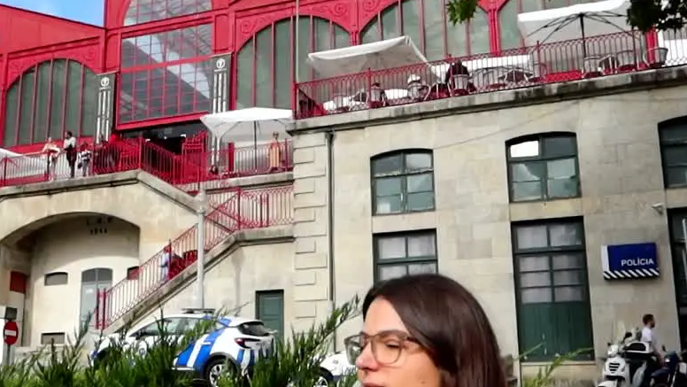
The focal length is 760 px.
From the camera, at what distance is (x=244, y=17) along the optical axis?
93.8ft

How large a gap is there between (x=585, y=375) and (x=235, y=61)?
57.0ft

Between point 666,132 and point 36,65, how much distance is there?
24.0m

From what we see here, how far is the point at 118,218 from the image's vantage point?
960 inches

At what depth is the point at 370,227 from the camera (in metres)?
18.9

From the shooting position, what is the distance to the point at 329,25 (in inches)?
1080

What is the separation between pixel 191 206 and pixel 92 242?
537cm

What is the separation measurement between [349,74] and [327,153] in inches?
130

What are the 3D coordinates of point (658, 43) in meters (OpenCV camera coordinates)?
(8.71, -4.16, 21.82)

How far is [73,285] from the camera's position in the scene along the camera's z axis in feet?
84.0

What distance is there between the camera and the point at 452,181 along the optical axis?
730 inches

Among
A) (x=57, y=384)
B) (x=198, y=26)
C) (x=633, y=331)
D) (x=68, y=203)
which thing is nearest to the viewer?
(x=57, y=384)

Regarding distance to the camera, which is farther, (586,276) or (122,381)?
(586,276)

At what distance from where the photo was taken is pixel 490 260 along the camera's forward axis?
1786 centimetres

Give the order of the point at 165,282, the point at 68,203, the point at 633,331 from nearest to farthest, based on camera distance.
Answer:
the point at 633,331 → the point at 165,282 → the point at 68,203

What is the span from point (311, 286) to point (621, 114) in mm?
8269

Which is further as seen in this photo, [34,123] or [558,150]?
[34,123]

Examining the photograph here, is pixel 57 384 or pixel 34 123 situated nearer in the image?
pixel 57 384

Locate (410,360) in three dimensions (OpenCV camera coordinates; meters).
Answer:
(0.17, 0.44, 2.01)

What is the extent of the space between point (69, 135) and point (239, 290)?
11.0 m

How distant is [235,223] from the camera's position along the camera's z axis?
22.1 m

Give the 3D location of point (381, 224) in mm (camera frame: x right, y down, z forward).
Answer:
(913, 768, 18824)

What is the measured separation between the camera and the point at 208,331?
3.43m
